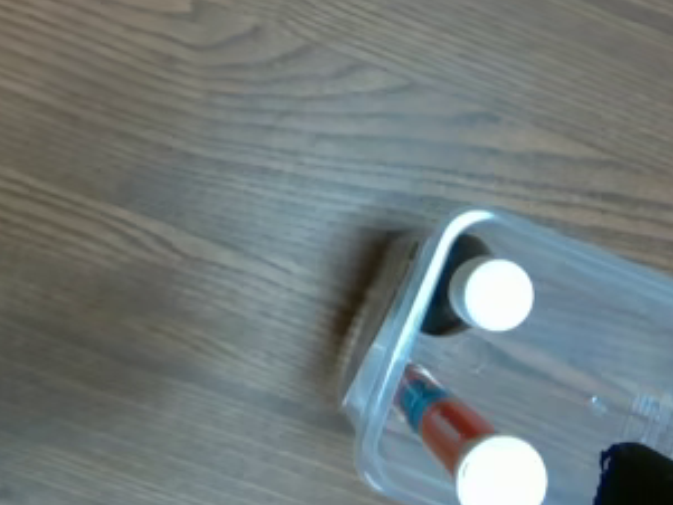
Is the spot at pixel [130, 271] more distant from the camera than 53 cm? Yes or no? Answer: No.
Is the spot at pixel [300, 267] more distant from the camera than 70 cm? Yes or no? Answer: No.
Is the spot at pixel [537, 316] more distant from the camera than 60 cm? Yes or no? Answer: No.
Is the spot at pixel [99, 3] more distant from the camera than 60 cm? Yes or no? Answer: No.
